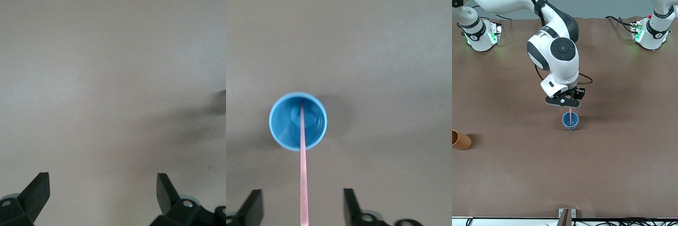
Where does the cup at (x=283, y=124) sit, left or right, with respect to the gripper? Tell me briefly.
The cup at (x=283, y=124)? left.
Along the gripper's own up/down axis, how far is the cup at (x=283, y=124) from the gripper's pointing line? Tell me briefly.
Estimate: 3.6 centimeters up.
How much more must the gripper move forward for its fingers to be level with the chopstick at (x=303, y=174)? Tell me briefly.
Close to 6.1 centimeters.
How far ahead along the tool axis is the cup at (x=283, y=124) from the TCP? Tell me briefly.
Looks like 18.1 centimeters.
